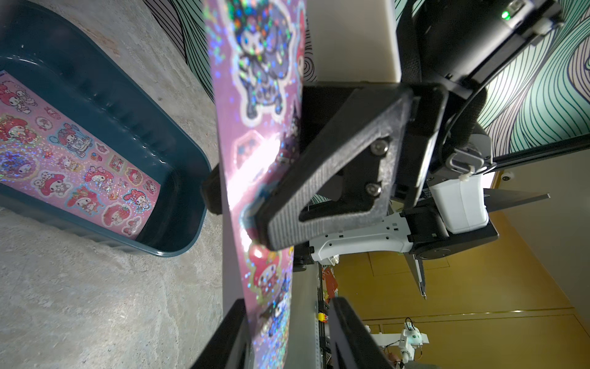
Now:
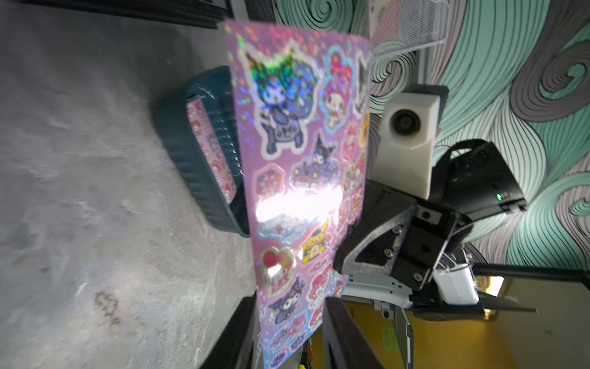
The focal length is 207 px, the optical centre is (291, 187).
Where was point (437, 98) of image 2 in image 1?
out of view
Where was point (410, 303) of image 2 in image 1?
[410, 245]
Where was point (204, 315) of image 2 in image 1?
[167, 354]
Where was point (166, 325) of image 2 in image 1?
out of view
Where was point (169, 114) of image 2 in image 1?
out of view
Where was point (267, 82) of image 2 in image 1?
moved
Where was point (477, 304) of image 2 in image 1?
[487, 225]
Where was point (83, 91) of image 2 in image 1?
out of view
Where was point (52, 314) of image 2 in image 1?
out of view
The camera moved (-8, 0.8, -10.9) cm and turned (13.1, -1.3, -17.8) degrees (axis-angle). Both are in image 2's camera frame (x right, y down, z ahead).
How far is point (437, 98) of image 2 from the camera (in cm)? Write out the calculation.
In image 1: out of view, so can't triangulate
Depth ≈ 15.1 cm
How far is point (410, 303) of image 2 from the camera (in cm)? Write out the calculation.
In image 1: (410, 245)
Lens distortion: small, but non-square pixels can throw off triangulation
Depth ≈ 44.2 cm
